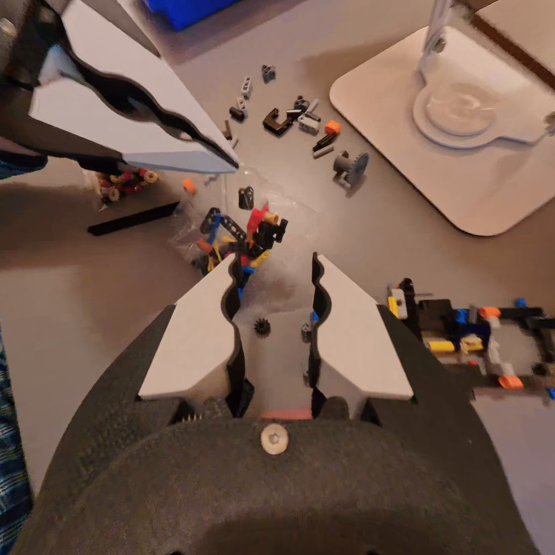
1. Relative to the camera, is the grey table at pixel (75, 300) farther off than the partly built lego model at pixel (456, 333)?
yes
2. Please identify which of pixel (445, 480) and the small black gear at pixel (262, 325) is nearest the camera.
Going with pixel (445, 480).
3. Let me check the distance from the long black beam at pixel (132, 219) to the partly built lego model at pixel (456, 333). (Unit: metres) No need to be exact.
The distance is about 0.30m.
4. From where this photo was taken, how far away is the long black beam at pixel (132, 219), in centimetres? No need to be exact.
Depth: 23cm.
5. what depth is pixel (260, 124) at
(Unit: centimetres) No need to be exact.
Roughly 25cm.
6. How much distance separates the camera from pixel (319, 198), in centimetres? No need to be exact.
23cm.
